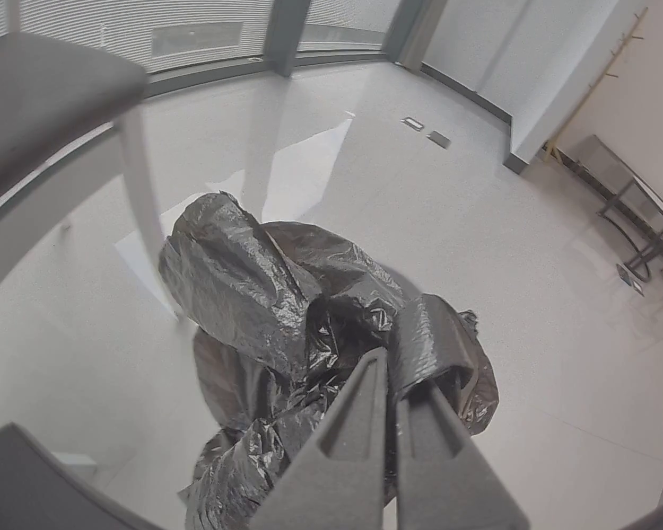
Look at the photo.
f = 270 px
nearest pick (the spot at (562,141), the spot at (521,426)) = spot at (521,426)
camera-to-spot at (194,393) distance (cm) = 45
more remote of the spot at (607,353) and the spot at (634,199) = spot at (634,199)
